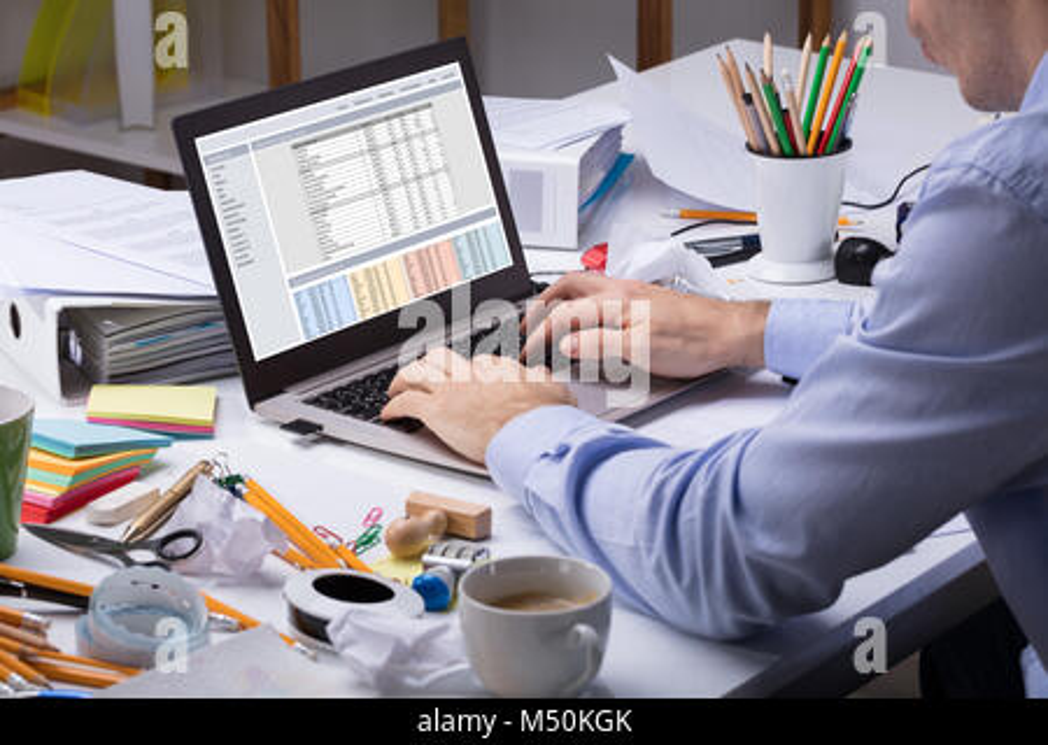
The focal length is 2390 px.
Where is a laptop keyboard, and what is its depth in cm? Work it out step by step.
Pixel: (380, 380)
Endpoints: (308, 403), (520, 334)
Span in the image = √((520 − 308)² + (403 − 334)²) = 223 px
Actual span ≈ 17.6 cm
Depth = focal length × actual span ÷ span in the image = 2390 × 17.6 ÷ 223 = 188.6 cm
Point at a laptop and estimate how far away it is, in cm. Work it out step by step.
Pixel: (364, 245)
Endpoints: (275, 91), (480, 473)
Span in the image = √((480 − 275)² + (473 − 91)²) = 434 px
Actual span ≈ 35.2 cm
Depth = focal length × actual span ÷ span in the image = 2390 × 35.2 ÷ 434 = 193.8 cm
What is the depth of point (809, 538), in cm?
151.1
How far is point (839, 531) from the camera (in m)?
1.513
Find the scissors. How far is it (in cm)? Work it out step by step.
Pixel: (122, 550)
Endpoints: (24, 527), (196, 550)
Span in the image = √((196 − 24)² + (550 − 527)²) = 174 px
Actual span ≈ 12.0 cm
Depth = focal length × actual span ÷ span in the image = 2390 × 12.0 ÷ 174 = 164.8 cm
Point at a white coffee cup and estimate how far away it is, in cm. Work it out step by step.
Pixel: (536, 632)
Endpoints: (462, 625), (609, 625)
Span in the image = 609 − 462 = 147 px
Actual span ≈ 9.1 cm
Depth = focal length × actual span ÷ span in the image = 2390 × 9.1 ÷ 147 = 148.0 cm
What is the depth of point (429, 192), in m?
2.014
